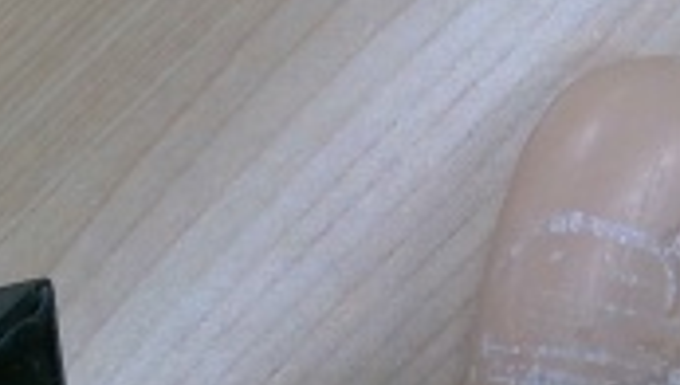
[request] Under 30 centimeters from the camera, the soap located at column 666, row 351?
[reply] Yep.
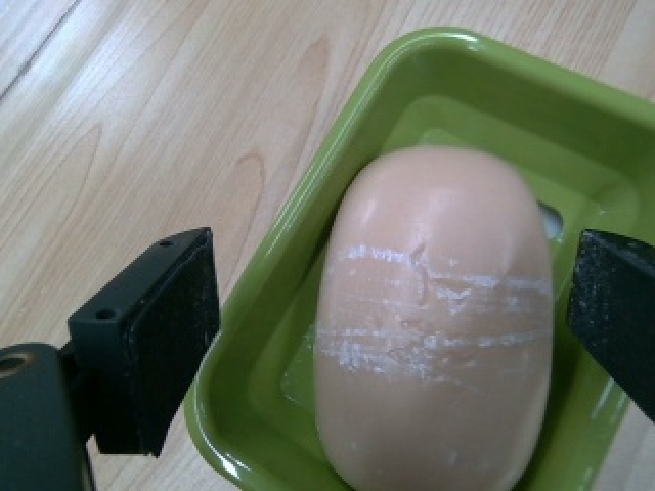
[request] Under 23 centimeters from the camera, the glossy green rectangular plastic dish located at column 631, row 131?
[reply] Yep.
